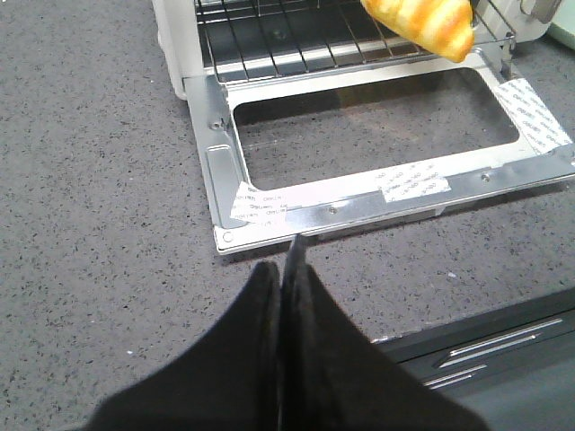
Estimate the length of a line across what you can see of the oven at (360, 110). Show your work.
Physical span ≈ 28.2 cm
Opposite edges: (193, 126), (535, 94)
Span in pixels = √((535 − 193)² + (126 − 94)²) = 343 px
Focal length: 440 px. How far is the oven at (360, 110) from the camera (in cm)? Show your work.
Depth = focal length × physical span / span in pixels = 440 × 28.2 / 343 = 36.2 cm
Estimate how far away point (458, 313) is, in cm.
30.3
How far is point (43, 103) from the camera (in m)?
0.400
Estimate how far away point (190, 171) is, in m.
0.363
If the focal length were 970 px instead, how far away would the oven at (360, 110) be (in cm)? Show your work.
Depth = focal length × physical span / span in pixels = 970 × 28.2 / 343 = 79.7 cm
